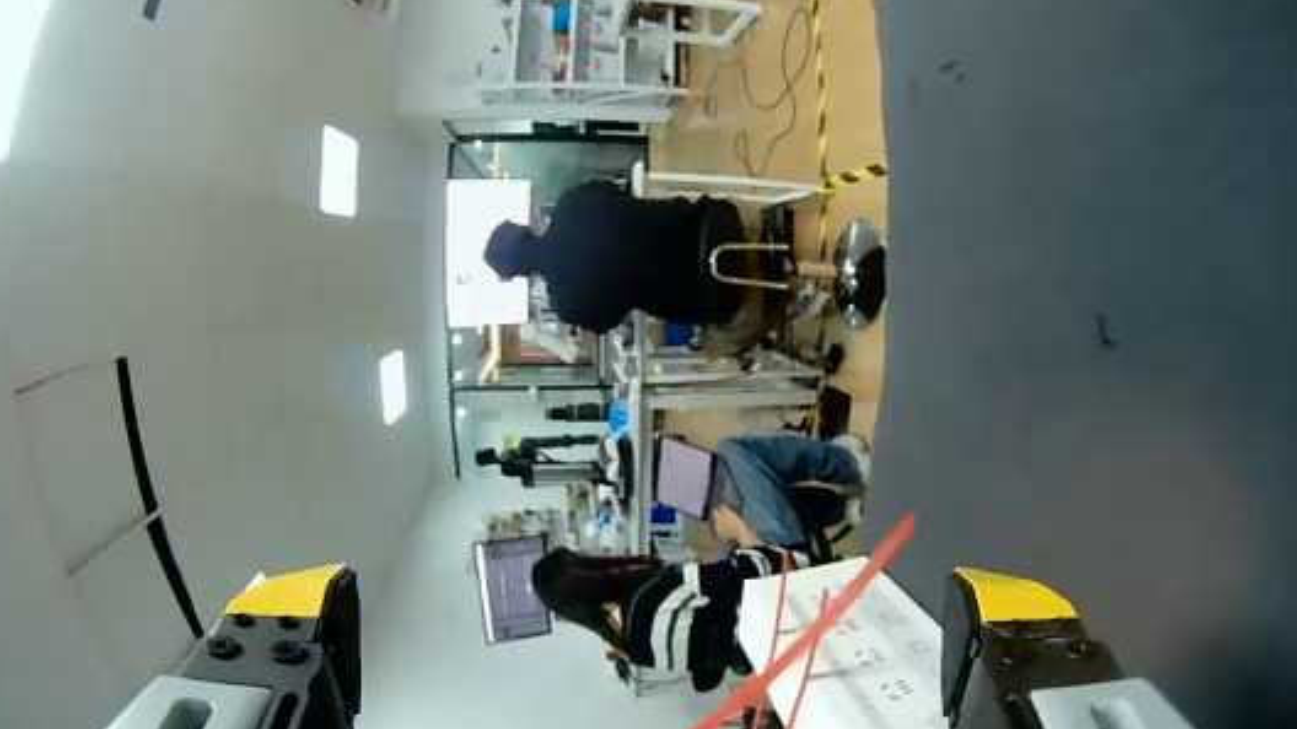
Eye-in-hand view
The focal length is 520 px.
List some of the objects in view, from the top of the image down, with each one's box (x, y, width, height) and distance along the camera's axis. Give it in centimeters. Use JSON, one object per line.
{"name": "large white screen", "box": [445, 179, 88, 150], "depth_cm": 193.8}
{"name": "laptop", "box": [653, 437, 86, 83], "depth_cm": 161.3}
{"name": "computer monitor", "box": [474, 535, 79, 111], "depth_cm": 232.6}

